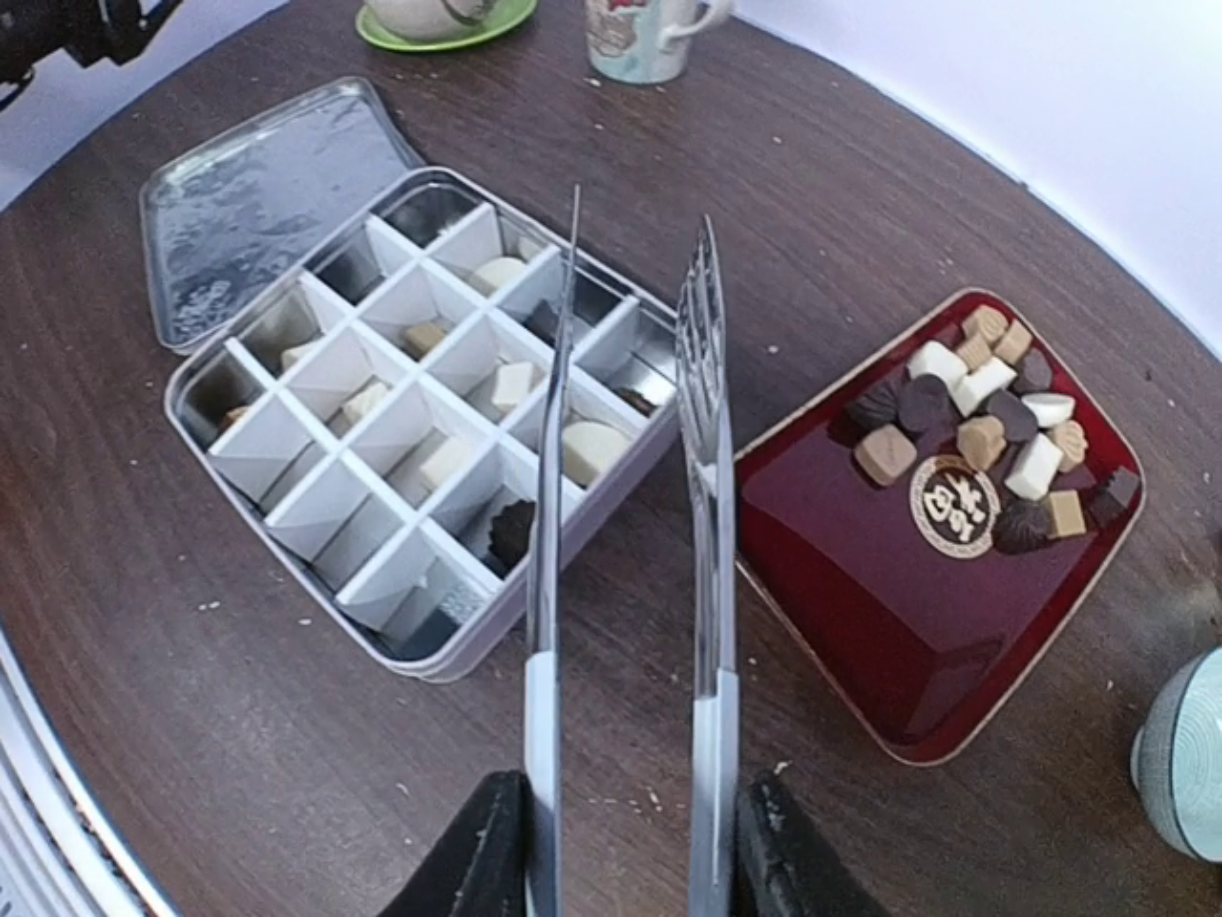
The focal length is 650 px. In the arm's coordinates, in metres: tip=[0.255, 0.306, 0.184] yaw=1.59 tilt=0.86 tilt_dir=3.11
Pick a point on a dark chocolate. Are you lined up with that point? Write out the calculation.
Dark chocolate: at (1020, 425)
Spot straight below the gripper: (607, 765)
Error right in the image: about 0.220 m
Error up in the image: about 0.150 m
Image right, in the arm's axes = (cos(yaw), sin(yaw)) = (cos(1.59), sin(1.59)) = (-0.019, 1.000)
Image up, in the arm's axes = (-sin(yaw), cos(yaw)) = (-1.000, -0.019)
Move = error right * image right + error up * image up = 0.220 * (-0.019, 1.000) + 0.150 * (-1.000, -0.019) = (-0.154, 0.217) m
Target = tip + move = (0.255, 0.306) + (-0.154, 0.217) = (0.101, 0.523) m
Length of the move = sqrt((-0.154)^2 + 0.217^2) = 0.266 m
Lined up (within 0.02 m)? 0.266 >= 0.02, so no
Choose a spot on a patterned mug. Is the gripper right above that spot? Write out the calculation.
Patterned mug: at (638, 39)
Spot straight below the gripper: (607, 765)
Error right in the image: about 0.021 m
Error up in the image: about 0.431 m
Image right, in the arm's axes = (cos(yaw), sin(yaw)) = (cos(1.59), sin(1.59)) = (-0.019, 1.000)
Image up, in the arm's axes = (-sin(yaw), cos(yaw)) = (-1.000, -0.019)
Move = error right * image right + error up * image up = 0.021 * (-0.019, 1.000) + 0.431 * (-1.000, -0.019) = (-0.431, 0.013) m
Target = tip + move = (0.255, 0.306) + (-0.431, 0.013) = (-0.176, 0.319) m
Length of the move = sqrt((-0.431)^2 + 0.013^2) = 0.431 m
Lined up (within 0.02 m)? 0.431 >= 0.02, so no
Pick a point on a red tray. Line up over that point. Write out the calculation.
Red tray: at (923, 635)
Spot straight below the gripper: (607, 765)
Error right in the image: about 0.149 m
Error up in the image: about 0.049 m
Image right, in the arm's axes = (cos(yaw), sin(yaw)) = (cos(1.59), sin(1.59)) = (-0.019, 1.000)
Image up, in the arm's axes = (-sin(yaw), cos(yaw)) = (-1.000, -0.019)
Move = error right * image right + error up * image up = 0.149 * (-0.019, 1.000) + 0.049 * (-1.000, -0.019) = (-0.052, 0.148) m
Target = tip + move = (0.255, 0.306) + (-0.052, 0.148) = (0.203, 0.454) m
Length of the move = sqrt((-0.052)^2 + 0.148^2) = 0.157 m
Lined up before moving (within 0.02 m)? 0.157 >= 0.02, so no
